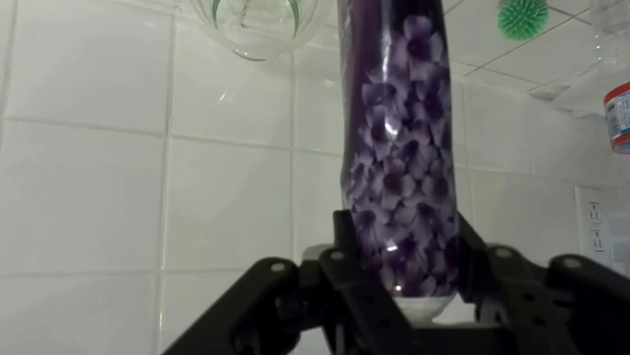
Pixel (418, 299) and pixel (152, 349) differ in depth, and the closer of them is pixel (418, 299).
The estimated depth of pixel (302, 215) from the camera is 367 millimeters.
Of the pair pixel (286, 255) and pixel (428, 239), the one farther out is pixel (286, 255).
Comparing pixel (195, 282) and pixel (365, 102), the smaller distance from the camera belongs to pixel (365, 102).
